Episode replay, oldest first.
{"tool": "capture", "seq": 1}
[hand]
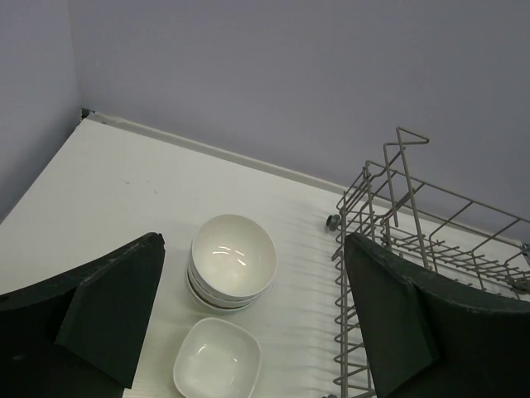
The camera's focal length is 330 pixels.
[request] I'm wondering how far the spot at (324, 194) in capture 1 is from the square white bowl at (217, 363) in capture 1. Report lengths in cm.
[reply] About 42.3 centimeters.
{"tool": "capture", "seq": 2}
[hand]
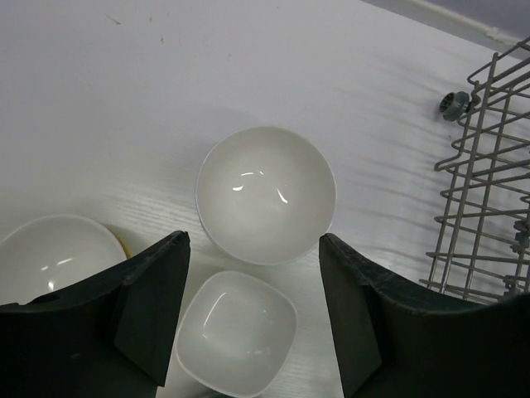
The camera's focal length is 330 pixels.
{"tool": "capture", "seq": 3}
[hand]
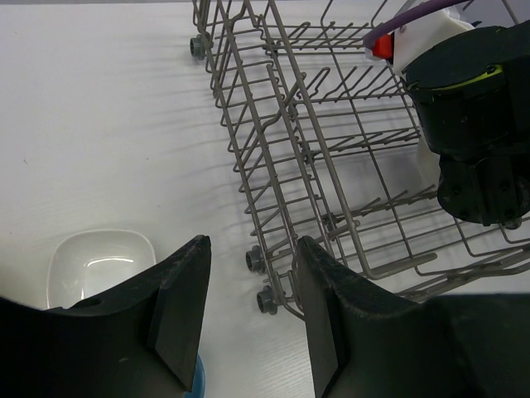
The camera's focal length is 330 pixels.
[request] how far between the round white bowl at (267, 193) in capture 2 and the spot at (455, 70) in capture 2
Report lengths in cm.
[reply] About 29.8 centimeters.
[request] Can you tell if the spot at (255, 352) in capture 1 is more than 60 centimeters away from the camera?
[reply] No.
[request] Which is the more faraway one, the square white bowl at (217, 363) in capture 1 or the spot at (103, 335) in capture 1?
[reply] The square white bowl at (217, 363) in capture 1.
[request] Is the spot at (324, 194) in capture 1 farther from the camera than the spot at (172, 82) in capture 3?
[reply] Yes.
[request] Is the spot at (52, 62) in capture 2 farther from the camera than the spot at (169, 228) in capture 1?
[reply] No.
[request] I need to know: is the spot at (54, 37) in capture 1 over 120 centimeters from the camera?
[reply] No.
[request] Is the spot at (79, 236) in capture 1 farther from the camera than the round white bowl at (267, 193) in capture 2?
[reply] Yes.
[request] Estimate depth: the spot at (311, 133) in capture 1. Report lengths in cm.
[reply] About 66.6 centimeters.
